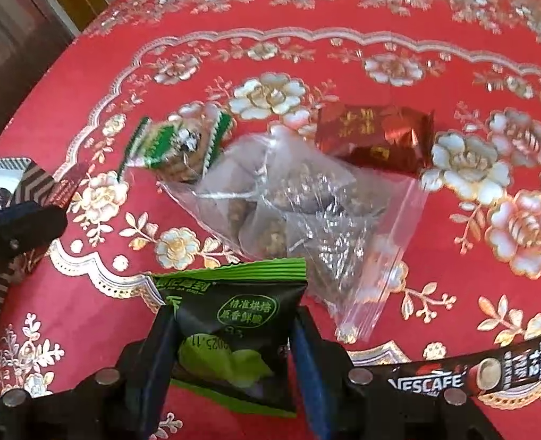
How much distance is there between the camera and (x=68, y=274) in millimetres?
210

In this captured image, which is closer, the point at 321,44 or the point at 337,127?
the point at 337,127

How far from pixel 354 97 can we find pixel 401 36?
10.2 centimetres

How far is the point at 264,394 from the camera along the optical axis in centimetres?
10.9

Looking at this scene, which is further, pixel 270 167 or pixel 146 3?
pixel 146 3

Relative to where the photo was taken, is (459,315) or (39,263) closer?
(459,315)

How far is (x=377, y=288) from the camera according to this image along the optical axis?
0.546ft

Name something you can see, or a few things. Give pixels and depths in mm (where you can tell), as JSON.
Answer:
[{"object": "green packet", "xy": [237, 327], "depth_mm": 103}, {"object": "clear bag", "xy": [290, 210]}]

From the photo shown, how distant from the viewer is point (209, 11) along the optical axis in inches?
13.37

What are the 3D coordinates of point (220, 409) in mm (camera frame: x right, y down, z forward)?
(-25, 101, 153)

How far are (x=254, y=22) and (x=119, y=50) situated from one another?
182mm

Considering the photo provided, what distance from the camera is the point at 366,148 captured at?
0.183 m

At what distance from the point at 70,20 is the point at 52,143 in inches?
20.41

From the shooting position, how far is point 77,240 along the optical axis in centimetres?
22.2

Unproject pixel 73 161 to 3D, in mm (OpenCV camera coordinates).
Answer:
(-187, -58, 268)

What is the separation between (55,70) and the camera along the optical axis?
15.35 inches

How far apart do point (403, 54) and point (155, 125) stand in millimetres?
214

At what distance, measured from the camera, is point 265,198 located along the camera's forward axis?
0.159 metres
